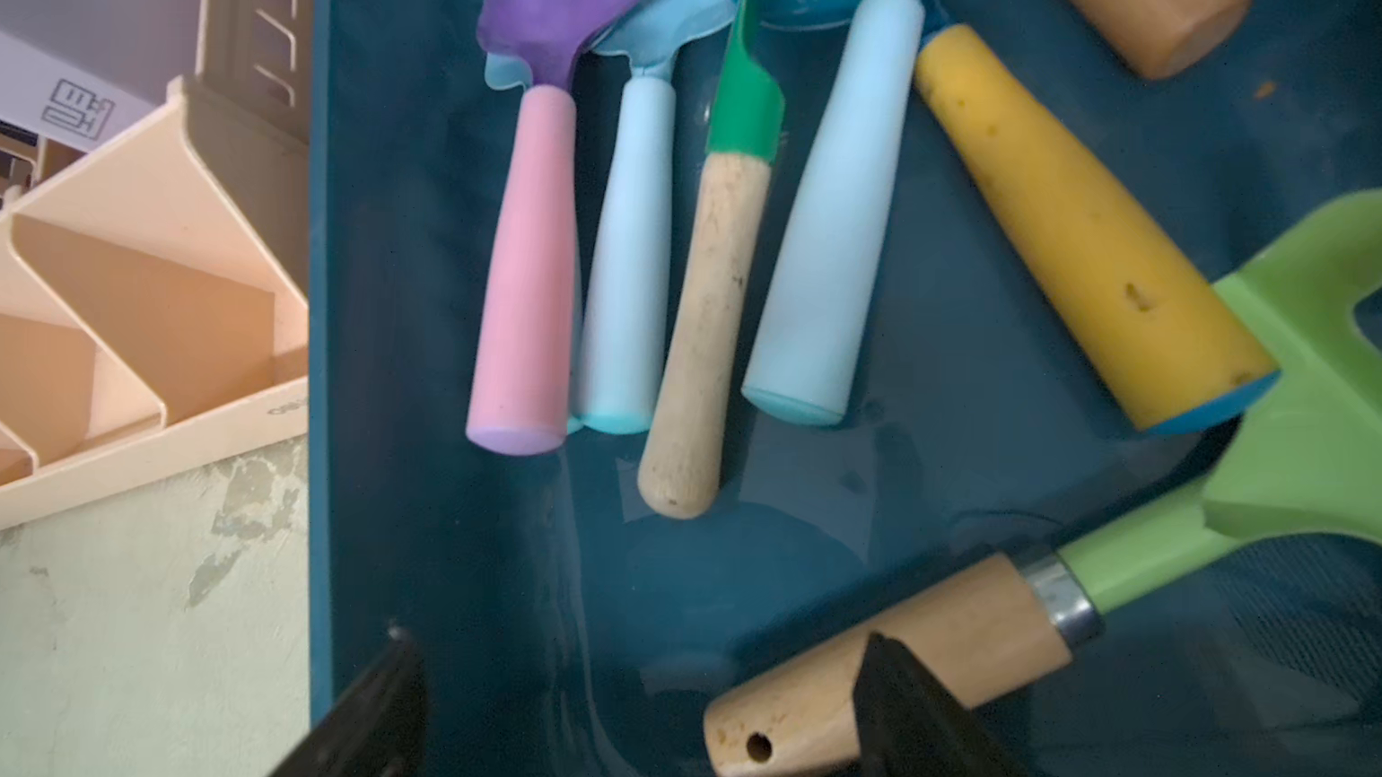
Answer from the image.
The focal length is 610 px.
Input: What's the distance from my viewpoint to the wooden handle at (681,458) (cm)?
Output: 15.7 cm.
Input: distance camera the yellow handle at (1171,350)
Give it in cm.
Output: 11.8 cm.
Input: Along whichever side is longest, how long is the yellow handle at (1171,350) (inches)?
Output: 3.8 in.
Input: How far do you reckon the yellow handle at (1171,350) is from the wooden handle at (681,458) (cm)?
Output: 10.5 cm.
